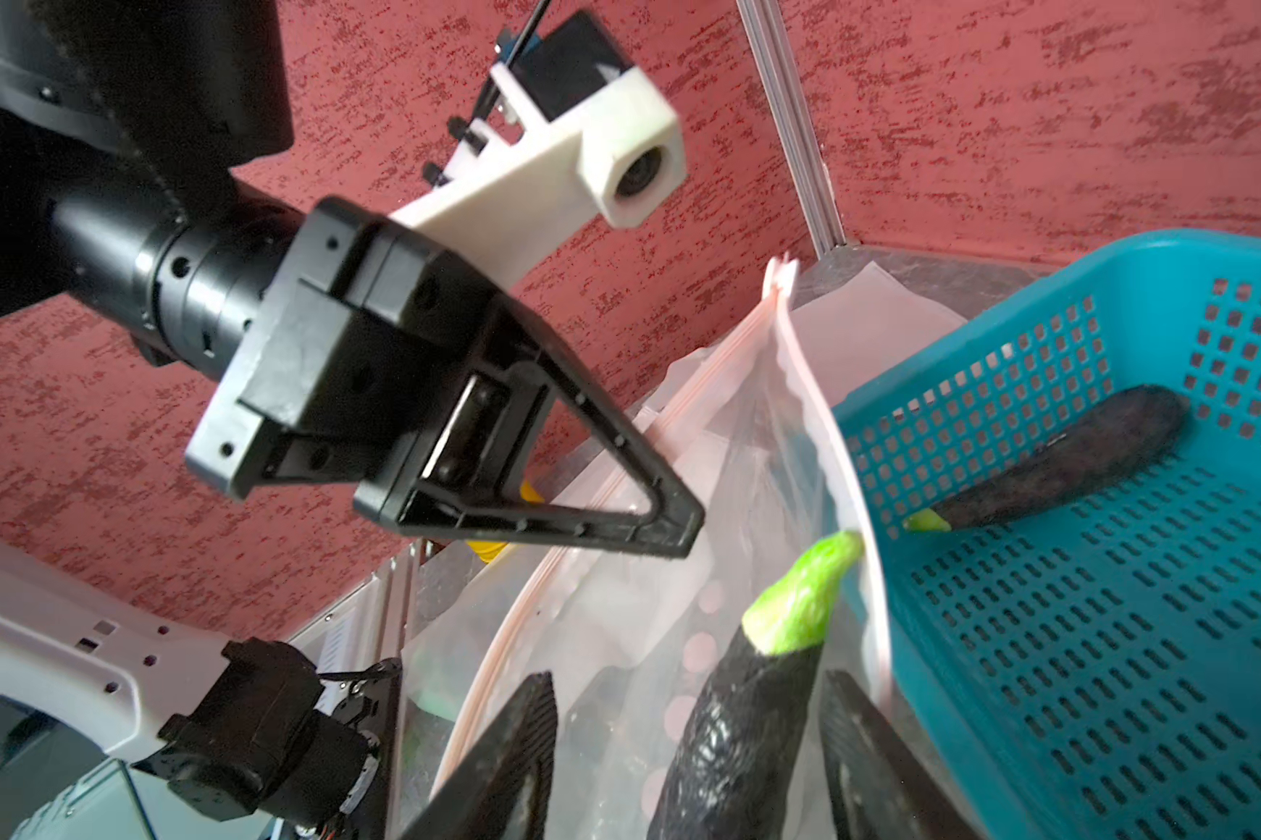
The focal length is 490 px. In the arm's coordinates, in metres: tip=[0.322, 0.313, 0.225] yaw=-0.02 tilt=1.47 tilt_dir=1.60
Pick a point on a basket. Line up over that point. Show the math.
Basket: pixel (1204, 676)
Going straight down, the gripper lands: below the image
Error right in the image: about 0.158 m
Error up in the image: about 0.075 m
Image right, in the arm's axes = (cos(yaw), sin(yaw)) = (cos(-0.02), sin(-0.02)) = (1.000, -0.020)
Image up, in the arm's axes = (-sin(yaw), cos(yaw)) = (0.020, 1.000)
Move = error right * image right + error up * image up = 0.158 * (1.000, -0.020) + 0.075 * (0.020, 1.000) = (0.160, 0.072) m
New position = tip + move = (0.322, 0.313) + (0.160, 0.072) = (0.482, 0.385) m
Length of the move = sqrt(0.160^2 + 0.072^2) = 0.175 m
Lined up already (within 0.02 m)? 0.175 >= 0.02, so no
